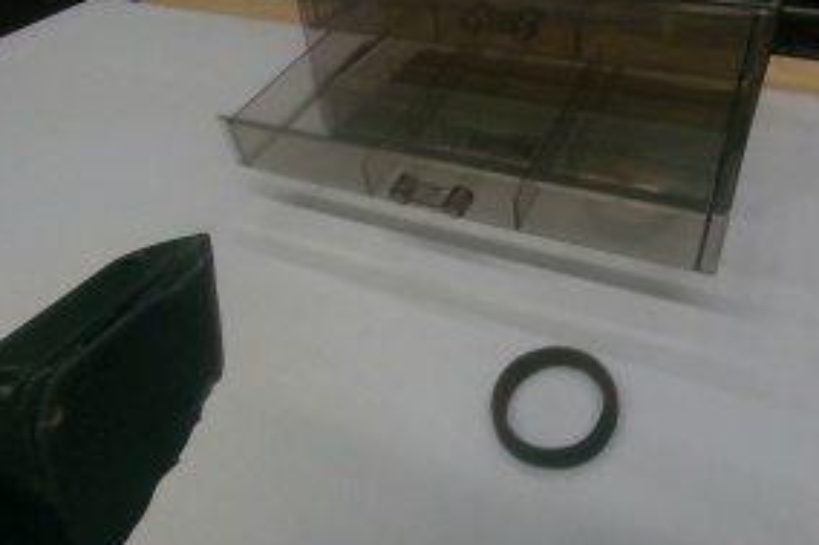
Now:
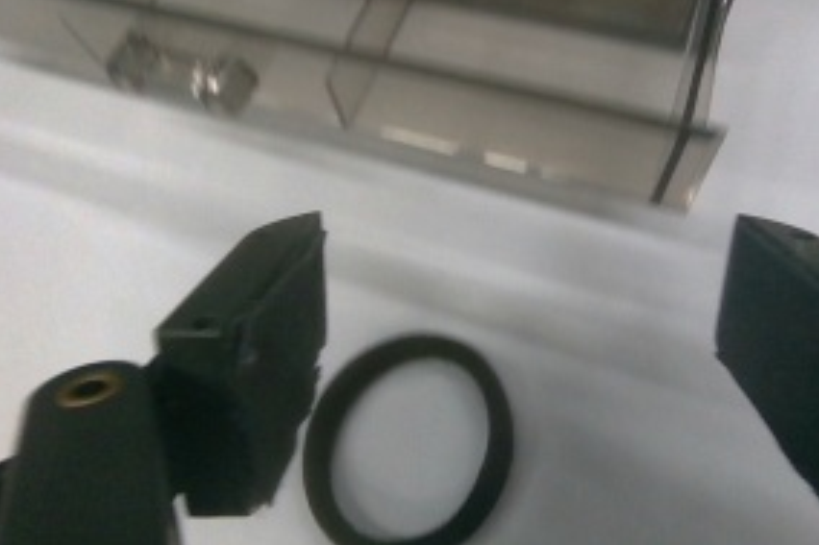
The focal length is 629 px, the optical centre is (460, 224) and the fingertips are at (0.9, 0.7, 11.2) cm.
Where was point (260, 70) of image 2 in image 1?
[475, 193]
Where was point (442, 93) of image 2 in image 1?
[578, 201]
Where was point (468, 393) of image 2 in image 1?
[587, 385]
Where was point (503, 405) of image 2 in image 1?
[611, 386]
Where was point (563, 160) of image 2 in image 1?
[638, 248]
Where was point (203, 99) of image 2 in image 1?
[444, 205]
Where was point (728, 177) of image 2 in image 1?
[744, 278]
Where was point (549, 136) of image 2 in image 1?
[630, 234]
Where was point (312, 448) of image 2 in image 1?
[495, 401]
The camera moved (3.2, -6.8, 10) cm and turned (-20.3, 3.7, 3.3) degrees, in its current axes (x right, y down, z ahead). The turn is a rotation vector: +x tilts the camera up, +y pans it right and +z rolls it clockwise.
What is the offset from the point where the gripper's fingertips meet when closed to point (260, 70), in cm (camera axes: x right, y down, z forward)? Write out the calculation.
Same point in image 1: (475, 193)
Lens distortion: small
Without the rotation = (475, 193) rotated by (20.3, -3.7, -3.3) degrees = (425, -44)
Shift in x = 425 − 260 = 165 px
Pixels from centre = 425 − 460 = -35 px
Depth = (focal length × move right − pixels from centre × move ahead) / shift = (629 × 3.2 − (-35) × 10) / 165 = (2012.8 − (-350)) / 165 = 2362.8 / 165 = 14.3 cm
Right of the camera = (x − centre x) × depth / focal length = (260 − 460) × 14.3 / 629 = -4.5 cm
Down from the camera = (y − centre y) × depth / focal length = (70 − 224) × 14.3 / 629 = -3.5 cm
Offset = (right, down, depth) − fingertips = (-4.5, -3.5, 14.3) − (0.9, 0.7, 11.2) = (-5.4, -4.2, 3.1) cm
If I closed now, would that point be between the fingertips? no
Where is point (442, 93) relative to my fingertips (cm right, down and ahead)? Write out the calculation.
Same point in image 1: (578, 201)
Lens distortion: small
Without the rotation = (578, 201) rotated by (20.3, -3.7, -3.3) degrees = (536, -40)
Shift in y = -40 − 93 = -133 px
Pixels from centre = -40 − 224 = -264 px
Depth = (focal length × move down − pixels from centre × move ahead) / shift = (629 × (-6.8) − (-264) × 10) / (-133) = (-4277.2 − (-2640)) / (-133) = -1637.2 / (-133) = 12.3 cm
Right of the camera = (x − centre x) × depth / focal length = (442 − 460) × 12.3 / 629 = -0.4 cm
Down from the camera = (y − centre y) × depth / focal length = (93 − 224) × 12.3 / 629 = -2.6 cm
Offset = (right, down, depth) − fingertips = (-0.4, -2.6, 12.3) − (0.9, 0.7, 11.2) = (-1.3, -3.3, 1.1) cm
If I closed now, would that point be between the fingertips? no
